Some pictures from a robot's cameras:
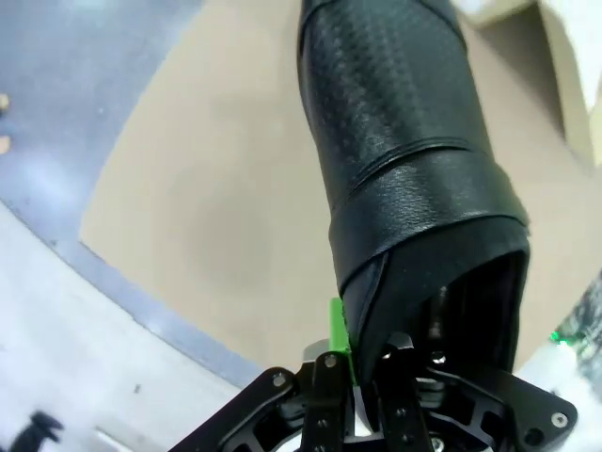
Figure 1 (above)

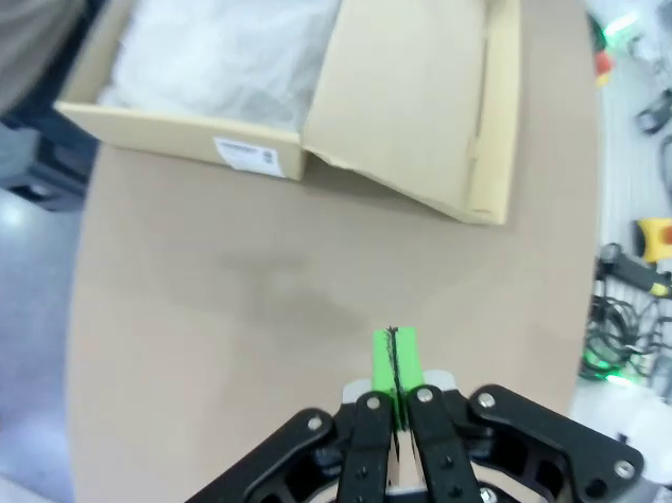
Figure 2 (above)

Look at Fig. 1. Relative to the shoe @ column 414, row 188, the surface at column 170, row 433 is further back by 157.3 centimeters.
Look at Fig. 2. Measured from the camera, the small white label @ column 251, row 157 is 30.1 centimeters away.
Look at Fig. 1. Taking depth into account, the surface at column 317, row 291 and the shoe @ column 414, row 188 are 28.7 centimeters apart.
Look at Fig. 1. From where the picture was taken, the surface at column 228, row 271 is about 36.0 centimeters away.
